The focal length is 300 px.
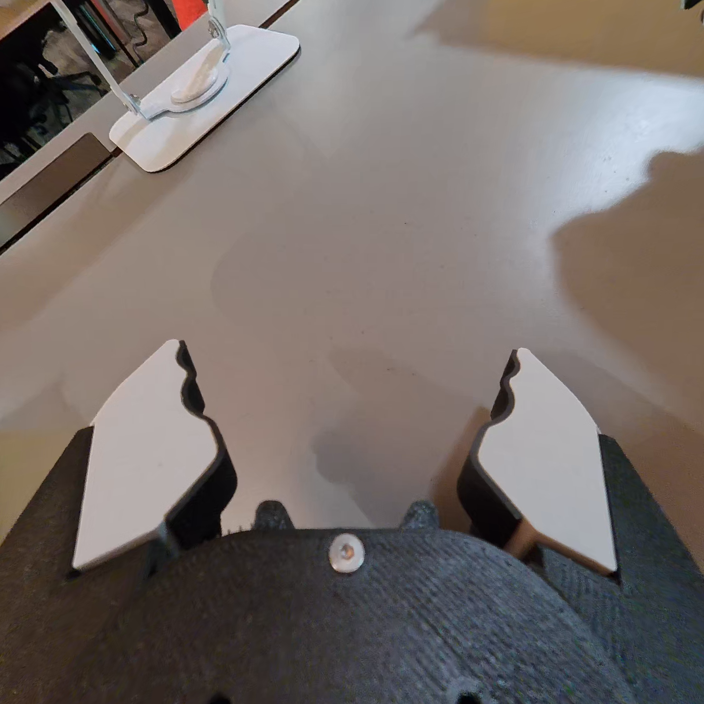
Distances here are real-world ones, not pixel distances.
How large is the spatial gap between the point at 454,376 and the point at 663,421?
8.6 centimetres

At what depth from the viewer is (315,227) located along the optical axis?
22.3 centimetres

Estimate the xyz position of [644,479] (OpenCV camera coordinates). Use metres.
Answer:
(0.119, 0.052, 0.121)

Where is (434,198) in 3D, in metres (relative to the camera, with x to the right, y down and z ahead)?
(0.057, -0.105, 0.203)

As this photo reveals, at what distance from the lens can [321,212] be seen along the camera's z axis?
227 mm

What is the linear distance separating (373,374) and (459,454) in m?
0.060

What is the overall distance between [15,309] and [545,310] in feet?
1.487

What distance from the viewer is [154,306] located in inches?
9.39

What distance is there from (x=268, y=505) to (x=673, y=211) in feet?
0.775

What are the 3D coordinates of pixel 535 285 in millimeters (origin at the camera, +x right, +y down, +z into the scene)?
(101, -37, 162)

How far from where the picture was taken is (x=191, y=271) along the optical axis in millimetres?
243

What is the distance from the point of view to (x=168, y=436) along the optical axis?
7.6 cm

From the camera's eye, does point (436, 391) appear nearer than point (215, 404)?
Yes

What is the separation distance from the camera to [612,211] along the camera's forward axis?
166 millimetres

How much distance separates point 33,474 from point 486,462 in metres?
0.296

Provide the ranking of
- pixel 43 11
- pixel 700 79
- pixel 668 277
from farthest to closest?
1. pixel 43 11
2. pixel 700 79
3. pixel 668 277

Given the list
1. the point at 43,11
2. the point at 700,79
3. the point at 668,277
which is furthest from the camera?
the point at 43,11

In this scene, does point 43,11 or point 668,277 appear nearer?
point 668,277

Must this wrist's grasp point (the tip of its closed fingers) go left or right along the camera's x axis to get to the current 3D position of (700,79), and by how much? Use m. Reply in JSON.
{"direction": "right", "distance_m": 0.214}

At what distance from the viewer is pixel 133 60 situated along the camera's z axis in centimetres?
229.9

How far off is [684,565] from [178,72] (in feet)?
1.949

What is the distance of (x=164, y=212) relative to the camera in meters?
0.283

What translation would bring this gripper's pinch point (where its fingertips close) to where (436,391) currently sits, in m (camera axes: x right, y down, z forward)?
(0.046, 0.030, 0.012)

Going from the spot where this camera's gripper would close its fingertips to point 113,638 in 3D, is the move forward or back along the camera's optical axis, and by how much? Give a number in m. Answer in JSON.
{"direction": "back", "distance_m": 0.103}

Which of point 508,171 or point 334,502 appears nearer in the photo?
point 334,502

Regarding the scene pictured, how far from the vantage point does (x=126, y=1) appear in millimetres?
3187

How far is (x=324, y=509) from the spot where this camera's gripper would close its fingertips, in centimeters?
9.0
